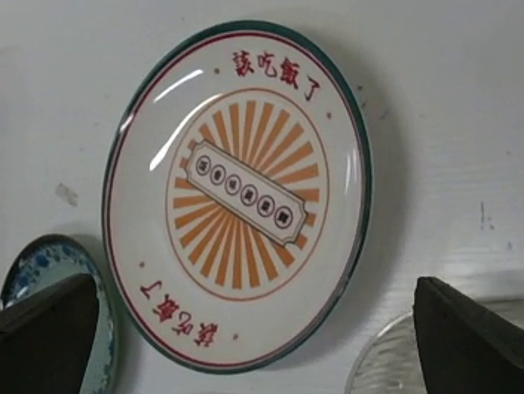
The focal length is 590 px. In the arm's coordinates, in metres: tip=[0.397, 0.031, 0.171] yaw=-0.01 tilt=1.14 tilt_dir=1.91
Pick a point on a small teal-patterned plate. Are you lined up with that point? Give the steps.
Small teal-patterned plate: pixel (52, 257)
Going straight down, the gripper lands at: (457, 295)
Error right in the image ≈ -0.306 m
Error up in the image ≈ 0.030 m
Image right, in the arm's axes = (cos(yaw), sin(yaw)) = (cos(-0.01), sin(-0.01)) = (1.000, -0.010)
Image up, in the arm's axes = (-sin(yaw), cos(yaw)) = (0.010, 1.000)
Move = error right × image right + error up × image up = -0.306 × (1.000, -0.010) + 0.030 × (0.010, 1.000) = (-0.306, 0.033) m
Target = tip + move = (0.397, 0.031) + (-0.306, 0.033) = (0.091, 0.064) m
Length of the move = √((-0.306)² + 0.033²) = 0.308 m
Lined up (within 0.02 m)? 0.308 ≥ 0.02, so no
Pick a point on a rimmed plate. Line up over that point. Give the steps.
Rimmed plate: pixel (238, 179)
Going straight down, the gripper lands at: (457, 295)
Error right in the image ≈ -0.127 m
Error up in the image ≈ 0.070 m
Image right, in the arm's axes = (cos(yaw), sin(yaw)) = (cos(-0.01), sin(-0.01)) = (1.000, -0.010)
Image up, in the arm's axes = (-sin(yaw), cos(yaw)) = (0.010, 1.000)
Move = error right × image right + error up × image up = -0.127 × (1.000, -0.010) + 0.070 × (0.010, 1.000) = (-0.126, 0.071) m
Target = tip + move = (0.397, 0.031) + (-0.126, 0.071) = (0.271, 0.102) m
Length of the move = √((-0.126)² + 0.071²) = 0.145 m
Lined up already (within 0.02 m)? 0.145 ≥ 0.02, so no
